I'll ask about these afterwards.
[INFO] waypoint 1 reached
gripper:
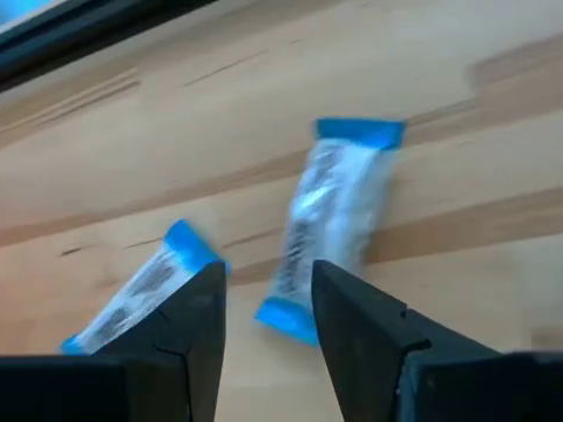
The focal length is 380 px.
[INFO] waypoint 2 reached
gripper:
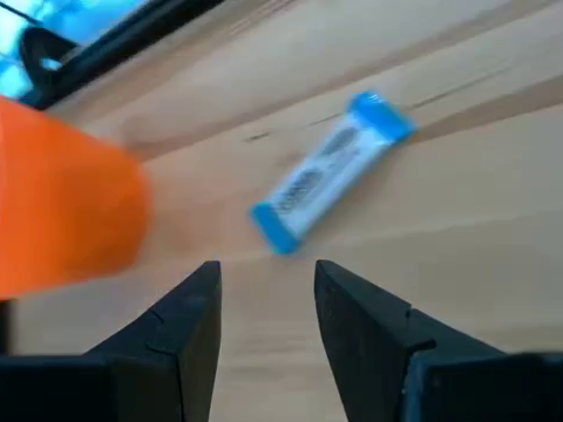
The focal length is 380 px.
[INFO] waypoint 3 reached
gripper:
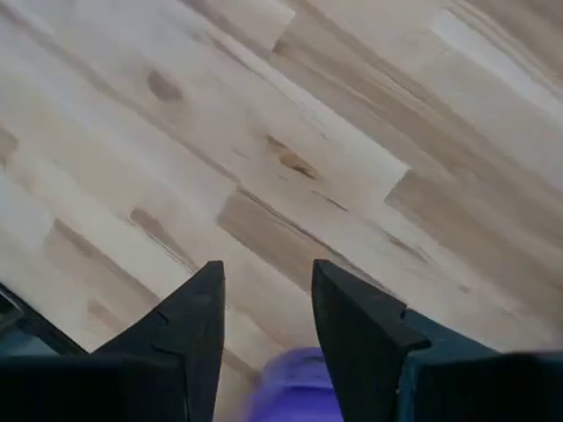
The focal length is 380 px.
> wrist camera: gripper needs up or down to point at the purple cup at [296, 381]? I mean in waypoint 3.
Head down to aim at the purple cup at [296, 381].
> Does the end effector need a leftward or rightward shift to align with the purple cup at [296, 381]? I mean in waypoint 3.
Going by the photo, right.
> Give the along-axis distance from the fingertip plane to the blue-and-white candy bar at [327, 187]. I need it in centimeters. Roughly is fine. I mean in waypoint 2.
10 cm ahead.
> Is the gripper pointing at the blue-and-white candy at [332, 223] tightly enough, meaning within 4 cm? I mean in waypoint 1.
Yes.
